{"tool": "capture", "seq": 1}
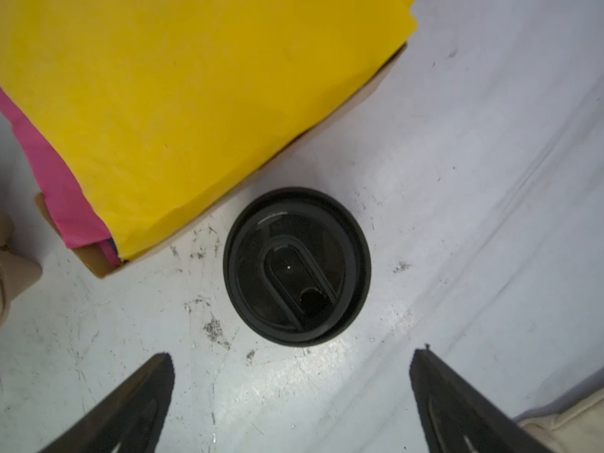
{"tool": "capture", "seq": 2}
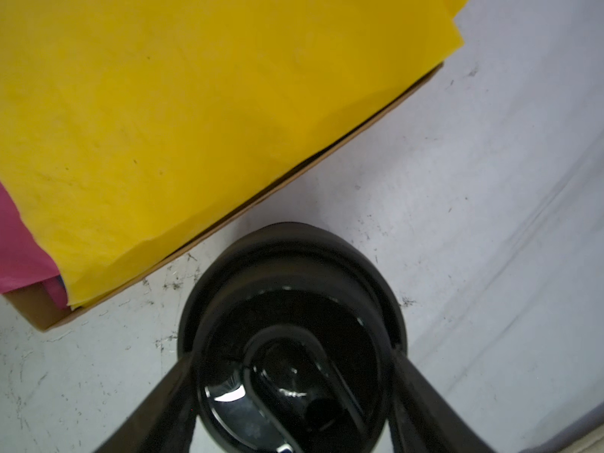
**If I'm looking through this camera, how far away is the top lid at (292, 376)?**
8.8 cm

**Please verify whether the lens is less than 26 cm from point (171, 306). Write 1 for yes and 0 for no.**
1

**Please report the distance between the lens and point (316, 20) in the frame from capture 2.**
10.8 cm

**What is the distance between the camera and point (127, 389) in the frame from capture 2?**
17.7 cm

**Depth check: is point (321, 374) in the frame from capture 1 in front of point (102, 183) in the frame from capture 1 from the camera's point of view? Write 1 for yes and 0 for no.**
0

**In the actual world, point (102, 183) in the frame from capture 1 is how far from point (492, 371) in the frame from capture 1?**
30.4 cm

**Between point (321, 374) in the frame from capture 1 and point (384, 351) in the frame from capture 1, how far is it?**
5.3 cm

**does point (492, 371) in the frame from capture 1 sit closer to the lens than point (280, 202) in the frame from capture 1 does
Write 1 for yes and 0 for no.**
0

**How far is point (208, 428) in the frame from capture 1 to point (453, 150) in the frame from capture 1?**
28.7 cm

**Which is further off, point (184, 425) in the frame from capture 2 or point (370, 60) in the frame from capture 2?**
point (370, 60) in the frame from capture 2

